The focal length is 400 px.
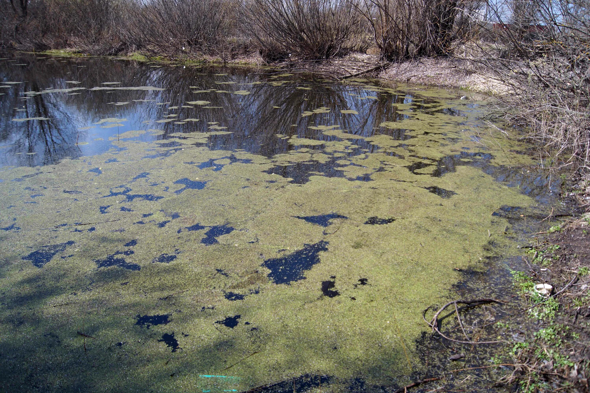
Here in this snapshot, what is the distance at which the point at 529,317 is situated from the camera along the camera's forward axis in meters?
1.67

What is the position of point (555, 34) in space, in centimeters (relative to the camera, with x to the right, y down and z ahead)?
(218, -135, 337)

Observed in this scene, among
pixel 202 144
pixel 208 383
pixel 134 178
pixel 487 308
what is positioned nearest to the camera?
pixel 208 383

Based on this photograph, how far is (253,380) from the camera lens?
1.40 meters

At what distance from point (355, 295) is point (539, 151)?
2950mm

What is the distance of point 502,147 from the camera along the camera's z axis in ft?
12.8

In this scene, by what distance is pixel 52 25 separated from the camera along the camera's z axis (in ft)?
48.9

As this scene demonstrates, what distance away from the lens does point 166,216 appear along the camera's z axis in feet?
8.32

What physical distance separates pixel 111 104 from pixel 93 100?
0.49m

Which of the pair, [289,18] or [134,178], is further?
[289,18]

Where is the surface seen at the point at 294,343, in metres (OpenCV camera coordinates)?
(0.00, 0.57, 1.56)

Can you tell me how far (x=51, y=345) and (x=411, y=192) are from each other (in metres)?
2.30

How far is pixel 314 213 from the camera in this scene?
2.58 m

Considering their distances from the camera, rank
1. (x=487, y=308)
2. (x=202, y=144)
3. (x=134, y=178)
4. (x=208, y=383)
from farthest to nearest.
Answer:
(x=202, y=144) → (x=134, y=178) → (x=487, y=308) → (x=208, y=383)

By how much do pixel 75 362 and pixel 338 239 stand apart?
1383 mm

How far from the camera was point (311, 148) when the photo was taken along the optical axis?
12.6 ft

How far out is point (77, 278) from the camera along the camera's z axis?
194 centimetres

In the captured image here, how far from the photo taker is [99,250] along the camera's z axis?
2170mm

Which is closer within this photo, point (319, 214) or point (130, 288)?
point (130, 288)

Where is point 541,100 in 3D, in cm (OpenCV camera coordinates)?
(205, -80, 336)

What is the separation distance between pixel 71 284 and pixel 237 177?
1481mm

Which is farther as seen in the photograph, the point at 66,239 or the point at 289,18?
the point at 289,18

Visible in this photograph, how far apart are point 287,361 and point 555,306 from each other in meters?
1.12
